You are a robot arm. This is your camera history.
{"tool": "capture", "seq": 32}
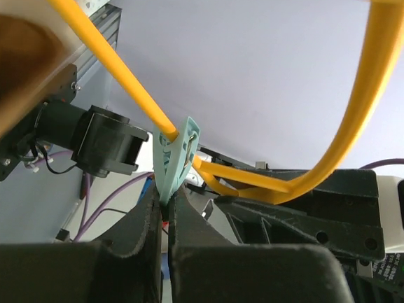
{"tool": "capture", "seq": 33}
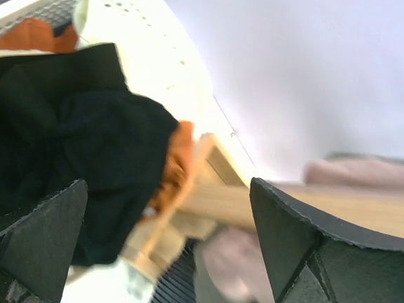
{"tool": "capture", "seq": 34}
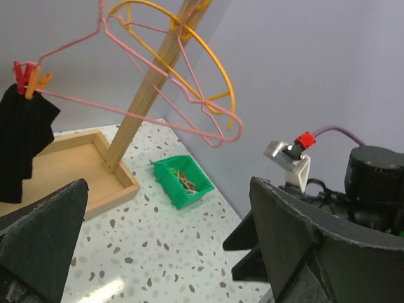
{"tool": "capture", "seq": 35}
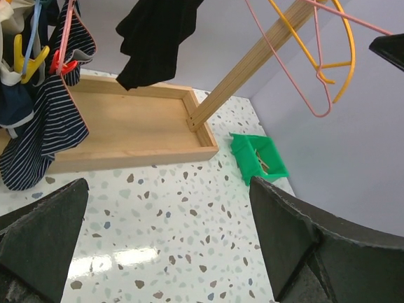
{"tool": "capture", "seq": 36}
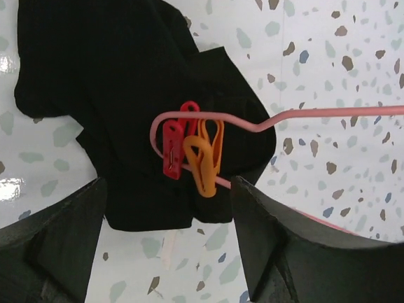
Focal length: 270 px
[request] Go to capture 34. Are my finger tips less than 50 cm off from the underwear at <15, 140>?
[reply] yes
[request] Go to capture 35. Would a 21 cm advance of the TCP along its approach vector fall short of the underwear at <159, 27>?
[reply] yes
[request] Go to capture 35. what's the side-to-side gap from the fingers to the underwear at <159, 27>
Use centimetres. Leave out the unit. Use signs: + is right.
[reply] -3.2
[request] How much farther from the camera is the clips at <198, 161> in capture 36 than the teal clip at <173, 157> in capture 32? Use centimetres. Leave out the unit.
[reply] 4.6
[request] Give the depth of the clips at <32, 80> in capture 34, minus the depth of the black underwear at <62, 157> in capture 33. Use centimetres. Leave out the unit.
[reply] 21.4
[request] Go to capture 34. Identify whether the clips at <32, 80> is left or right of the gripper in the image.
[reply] left
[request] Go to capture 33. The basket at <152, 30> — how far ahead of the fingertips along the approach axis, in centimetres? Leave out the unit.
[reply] 28.2
